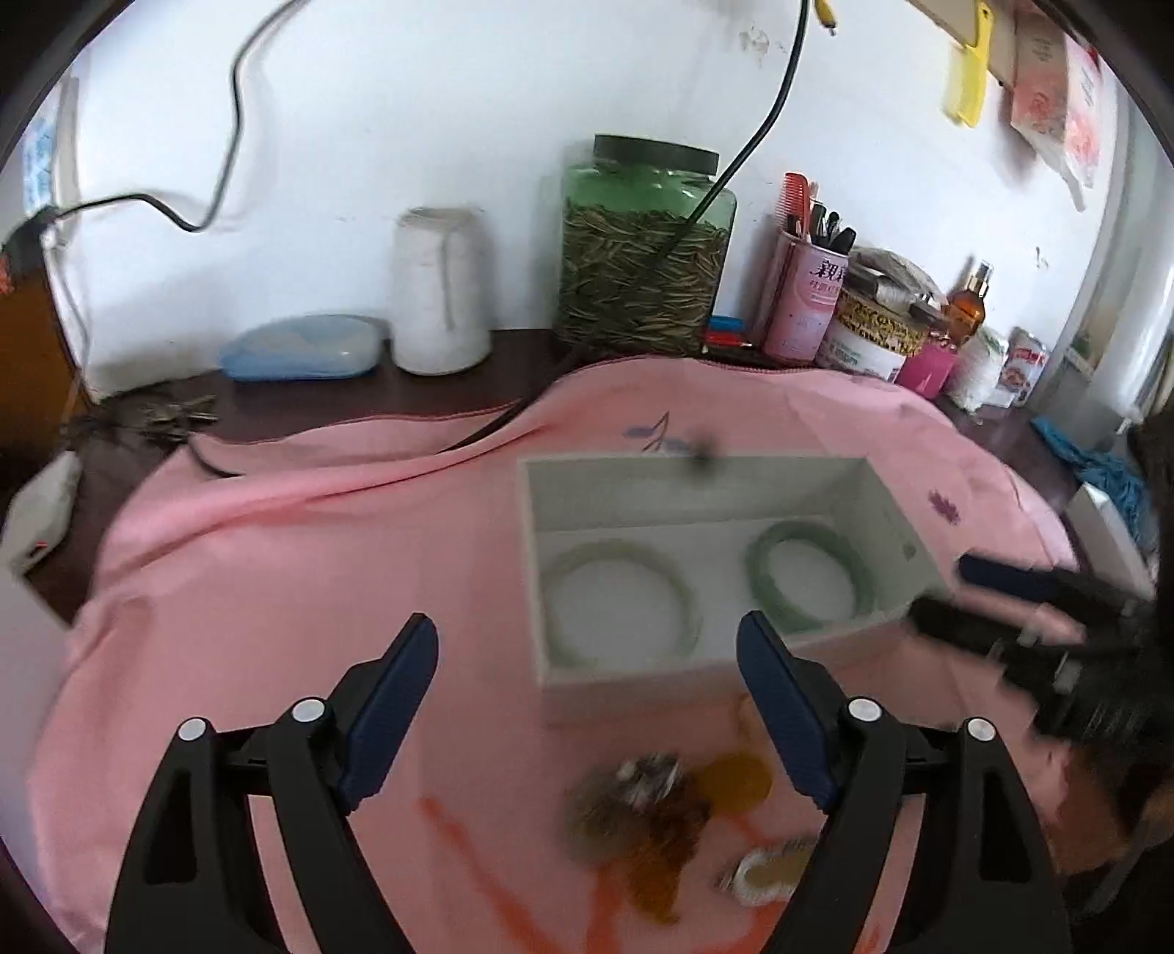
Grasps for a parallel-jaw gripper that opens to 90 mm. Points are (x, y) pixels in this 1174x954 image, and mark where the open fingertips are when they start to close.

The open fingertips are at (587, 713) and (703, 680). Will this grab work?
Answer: No

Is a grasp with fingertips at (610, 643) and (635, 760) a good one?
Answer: Yes

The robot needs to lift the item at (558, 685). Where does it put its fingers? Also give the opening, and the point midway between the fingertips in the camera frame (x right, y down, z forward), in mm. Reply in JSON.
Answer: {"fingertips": [[647, 661], [648, 735]], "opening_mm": 29, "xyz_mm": [21, 71, 150]}

